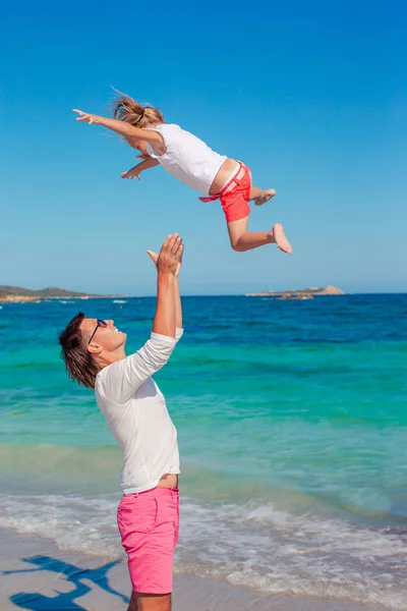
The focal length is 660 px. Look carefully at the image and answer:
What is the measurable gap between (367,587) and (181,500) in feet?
8.67

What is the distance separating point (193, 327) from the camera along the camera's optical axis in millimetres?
36031

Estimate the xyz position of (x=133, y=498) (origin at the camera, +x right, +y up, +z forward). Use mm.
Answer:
(-327, -904, 3100)

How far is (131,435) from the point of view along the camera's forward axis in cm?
314

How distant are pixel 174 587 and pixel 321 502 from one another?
8.45ft

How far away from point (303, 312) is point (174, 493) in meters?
51.4

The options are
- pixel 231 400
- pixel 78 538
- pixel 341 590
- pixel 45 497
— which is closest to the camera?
pixel 341 590

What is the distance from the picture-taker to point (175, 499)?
315cm

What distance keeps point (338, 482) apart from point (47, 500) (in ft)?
10.6

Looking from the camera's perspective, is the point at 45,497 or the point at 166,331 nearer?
the point at 166,331

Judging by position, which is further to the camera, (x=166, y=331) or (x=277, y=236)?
(x=277, y=236)

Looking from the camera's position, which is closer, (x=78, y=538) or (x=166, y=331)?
(x=166, y=331)

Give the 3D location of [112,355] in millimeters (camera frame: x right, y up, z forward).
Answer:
(-451, -249, 3271)

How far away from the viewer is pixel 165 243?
9.67 ft

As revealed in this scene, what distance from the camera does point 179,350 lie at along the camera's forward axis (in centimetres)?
2306

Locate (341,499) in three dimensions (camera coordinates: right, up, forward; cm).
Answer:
(145, -204, 696)

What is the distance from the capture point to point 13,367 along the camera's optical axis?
1892 cm

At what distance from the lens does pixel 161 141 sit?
411 cm

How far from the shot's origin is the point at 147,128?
411 centimetres

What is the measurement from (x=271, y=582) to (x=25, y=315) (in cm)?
5479

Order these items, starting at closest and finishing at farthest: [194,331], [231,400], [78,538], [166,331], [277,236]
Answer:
[166,331]
[277,236]
[78,538]
[231,400]
[194,331]

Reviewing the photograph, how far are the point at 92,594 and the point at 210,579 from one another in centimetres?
85

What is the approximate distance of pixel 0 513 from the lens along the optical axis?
636 cm
